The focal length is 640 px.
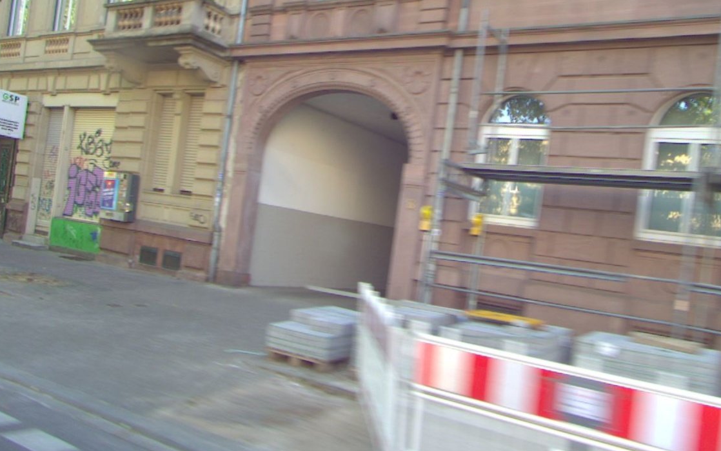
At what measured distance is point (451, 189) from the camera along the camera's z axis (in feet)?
33.1

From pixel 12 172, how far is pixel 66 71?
12.7ft

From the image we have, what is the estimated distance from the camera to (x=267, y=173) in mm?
13307

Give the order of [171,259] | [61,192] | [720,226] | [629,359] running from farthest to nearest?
[61,192] > [171,259] > [720,226] > [629,359]

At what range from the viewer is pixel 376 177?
1652 cm

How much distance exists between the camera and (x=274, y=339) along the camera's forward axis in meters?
7.11

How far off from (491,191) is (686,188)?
9.32 ft

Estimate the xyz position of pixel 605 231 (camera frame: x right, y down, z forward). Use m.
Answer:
(3.40, 0.08, 8.61)

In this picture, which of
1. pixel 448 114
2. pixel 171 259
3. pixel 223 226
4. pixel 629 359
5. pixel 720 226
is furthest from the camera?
pixel 171 259

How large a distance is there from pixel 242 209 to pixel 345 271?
392cm

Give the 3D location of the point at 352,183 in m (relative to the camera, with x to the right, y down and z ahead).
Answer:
(-0.18, -0.98, 15.72)

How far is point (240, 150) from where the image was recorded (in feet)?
42.2

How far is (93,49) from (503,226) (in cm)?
968

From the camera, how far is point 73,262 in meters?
15.0

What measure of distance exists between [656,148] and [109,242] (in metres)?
11.9

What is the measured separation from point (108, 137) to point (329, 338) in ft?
37.4

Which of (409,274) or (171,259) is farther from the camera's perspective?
(171,259)

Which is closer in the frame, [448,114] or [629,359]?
[629,359]

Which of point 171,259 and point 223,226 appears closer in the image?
point 223,226

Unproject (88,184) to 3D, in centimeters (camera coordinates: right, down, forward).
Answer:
(-671, -96, 1634)

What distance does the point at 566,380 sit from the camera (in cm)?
631

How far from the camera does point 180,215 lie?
13.8 metres

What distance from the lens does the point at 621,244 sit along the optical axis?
27.8 feet
